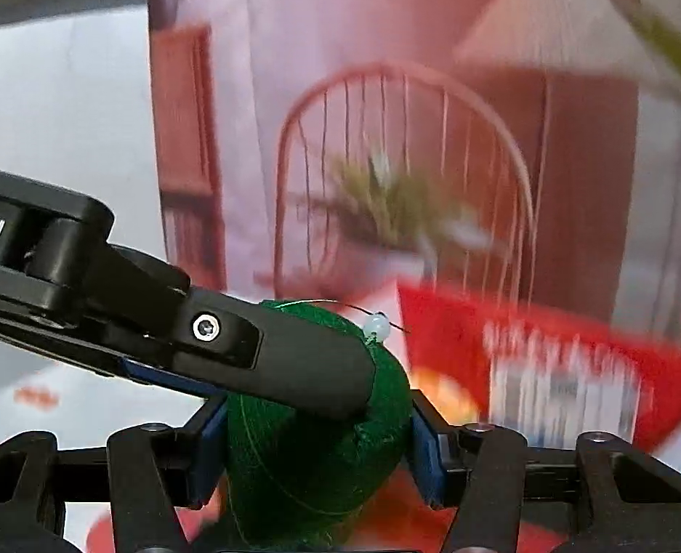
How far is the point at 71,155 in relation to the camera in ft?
3.682

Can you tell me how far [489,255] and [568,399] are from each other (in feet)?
0.962

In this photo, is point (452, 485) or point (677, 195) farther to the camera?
point (677, 195)

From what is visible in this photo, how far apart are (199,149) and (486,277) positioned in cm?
55.9

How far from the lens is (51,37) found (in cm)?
102.3

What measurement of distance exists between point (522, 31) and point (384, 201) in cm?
30.1

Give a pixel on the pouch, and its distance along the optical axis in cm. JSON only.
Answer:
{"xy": [312, 464], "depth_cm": 11.9}

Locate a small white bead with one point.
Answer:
(377, 326)

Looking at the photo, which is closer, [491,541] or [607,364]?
[491,541]

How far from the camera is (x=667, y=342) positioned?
556mm

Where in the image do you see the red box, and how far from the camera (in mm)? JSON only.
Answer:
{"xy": [562, 364], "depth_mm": 407}

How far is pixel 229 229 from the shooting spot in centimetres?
95.5

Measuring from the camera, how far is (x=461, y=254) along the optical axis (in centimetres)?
69.7

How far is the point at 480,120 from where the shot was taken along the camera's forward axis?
0.625 m

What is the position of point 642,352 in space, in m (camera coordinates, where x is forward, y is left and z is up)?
(0.363, -0.228, -0.057)

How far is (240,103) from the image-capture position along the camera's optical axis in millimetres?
849

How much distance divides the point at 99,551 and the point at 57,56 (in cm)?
110.4

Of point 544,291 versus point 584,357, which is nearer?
point 584,357

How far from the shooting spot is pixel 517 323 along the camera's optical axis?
0.424 meters

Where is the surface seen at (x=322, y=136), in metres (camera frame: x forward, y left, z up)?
(0.775, 0.026, 0.204)
